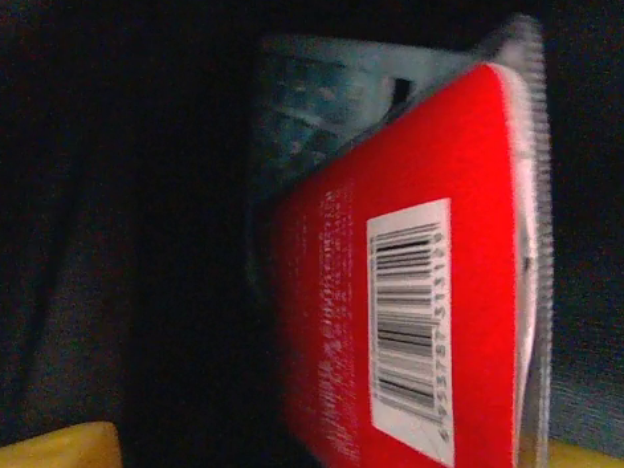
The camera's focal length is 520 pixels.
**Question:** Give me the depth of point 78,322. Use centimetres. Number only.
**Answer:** 9.2

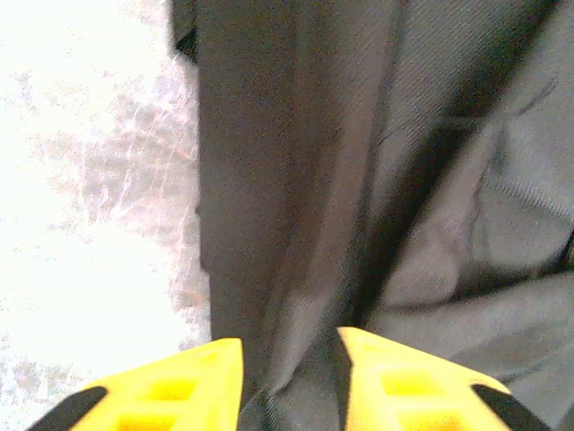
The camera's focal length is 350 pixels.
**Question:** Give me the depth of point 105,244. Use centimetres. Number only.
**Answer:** 19.5

